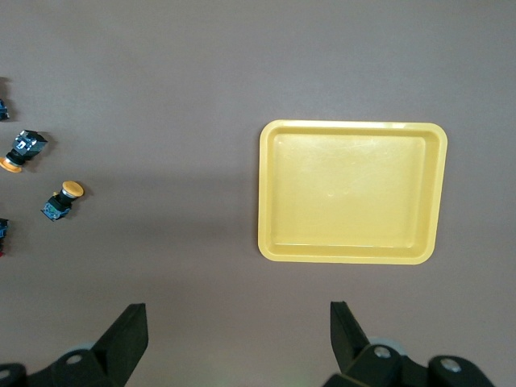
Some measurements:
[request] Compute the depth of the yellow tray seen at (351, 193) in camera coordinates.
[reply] About 0.60 meters.
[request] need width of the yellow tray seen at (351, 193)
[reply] About 0.34 meters.
